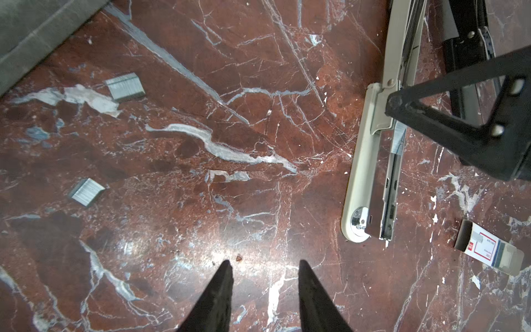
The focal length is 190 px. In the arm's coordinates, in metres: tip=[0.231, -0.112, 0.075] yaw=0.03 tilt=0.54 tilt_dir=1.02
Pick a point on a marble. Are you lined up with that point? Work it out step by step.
Marble: at (220, 160)
Where the gripper would land: (237, 226)
Offset right in the image ~ -0.013 m
Offset up in the image ~ 0.052 m
Image right, in the arm's axes = (cos(yaw), sin(yaw)) = (cos(0.03), sin(0.03)) = (1.000, 0.030)
Image up, in the arm's axes = (-sin(yaw), cos(yaw)) = (-0.030, 1.000)
Move = offset right * image right + offset up * image up = -0.013 * (1.000, 0.030) + 0.052 * (-0.030, 1.000) = (-0.015, 0.052) m
Goal = tip + move = (0.231, -0.112) + (-0.015, 0.052) = (0.216, -0.060) m
Distance to move = sqrt((-0.015)**2 + 0.052**2) = 0.054 m
Lined up (within 0.02 m)? 0.054 >= 0.02, so no
